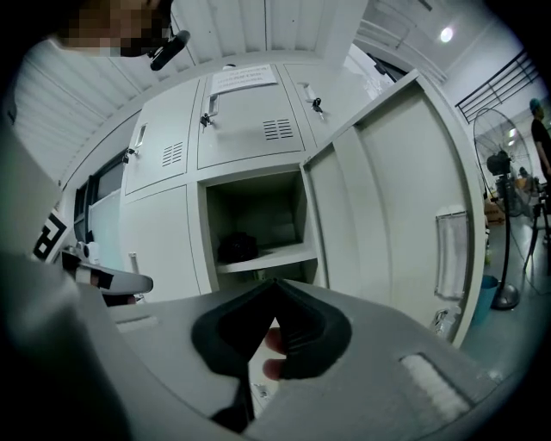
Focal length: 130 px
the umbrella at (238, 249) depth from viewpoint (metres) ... 0.317
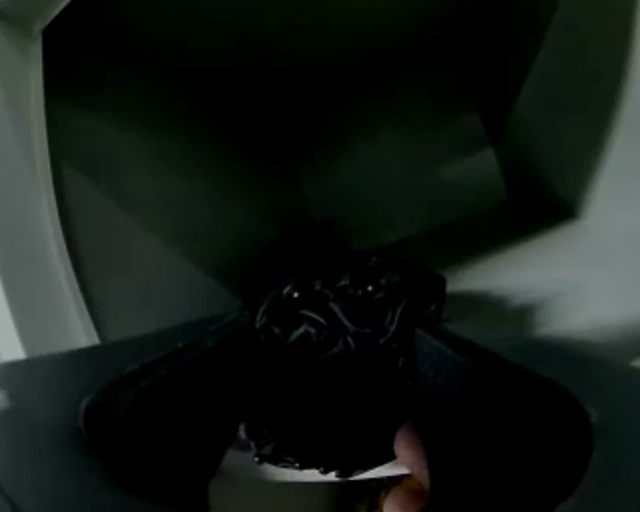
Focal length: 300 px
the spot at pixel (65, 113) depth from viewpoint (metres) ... 0.097
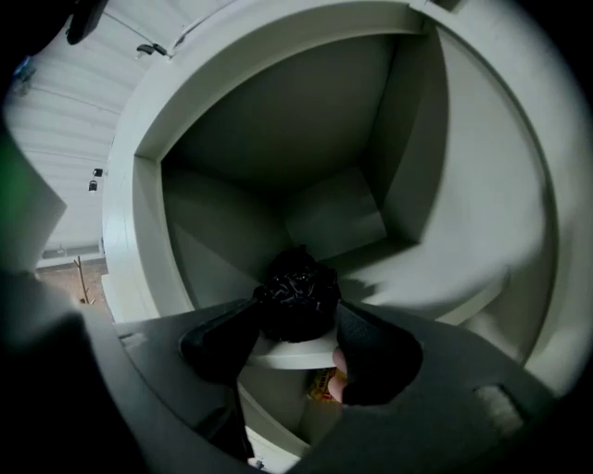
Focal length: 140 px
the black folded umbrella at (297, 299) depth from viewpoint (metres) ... 0.101
